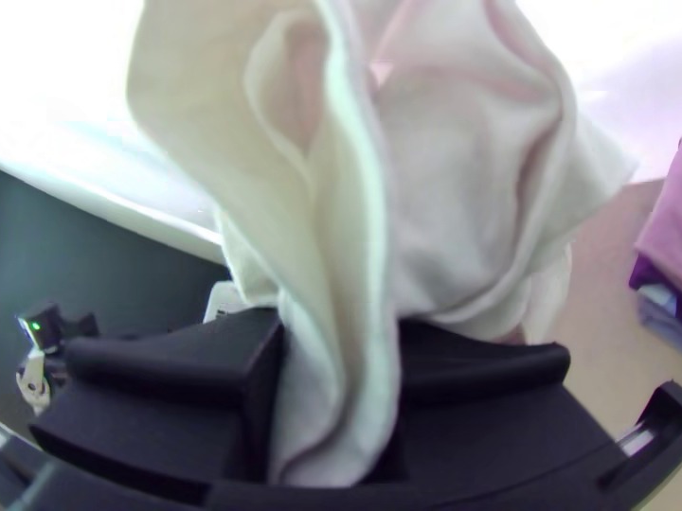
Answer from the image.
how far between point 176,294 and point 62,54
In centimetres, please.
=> 149.0 centimetres
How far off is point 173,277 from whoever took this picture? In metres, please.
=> 1.590 metres
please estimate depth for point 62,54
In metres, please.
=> 0.283 metres
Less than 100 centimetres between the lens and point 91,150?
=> yes
